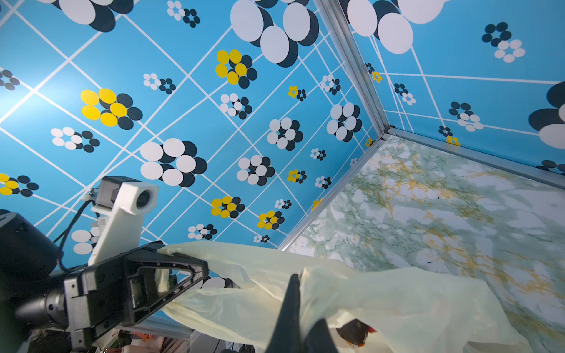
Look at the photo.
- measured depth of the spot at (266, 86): 21.3 inches
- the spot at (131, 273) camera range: 8.1 inches
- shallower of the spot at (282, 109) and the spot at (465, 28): the spot at (465, 28)
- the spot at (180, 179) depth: 21.0 inches
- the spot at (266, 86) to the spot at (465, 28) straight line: 16.8 inches
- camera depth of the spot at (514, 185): 16.1 inches
